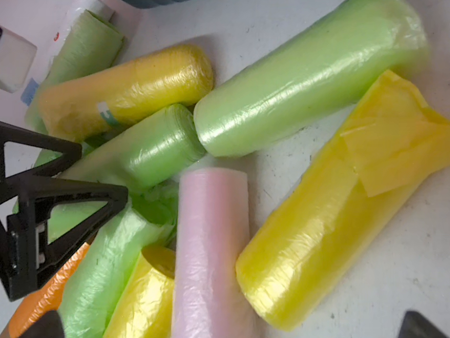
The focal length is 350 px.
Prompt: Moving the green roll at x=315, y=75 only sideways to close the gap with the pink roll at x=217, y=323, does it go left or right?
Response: left

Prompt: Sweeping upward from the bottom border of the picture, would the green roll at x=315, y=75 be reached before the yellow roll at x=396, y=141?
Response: no

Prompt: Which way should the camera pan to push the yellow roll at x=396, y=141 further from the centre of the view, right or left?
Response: left

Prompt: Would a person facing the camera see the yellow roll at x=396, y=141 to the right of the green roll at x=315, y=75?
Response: no

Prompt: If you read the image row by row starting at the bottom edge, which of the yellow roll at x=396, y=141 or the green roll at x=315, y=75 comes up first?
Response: the yellow roll

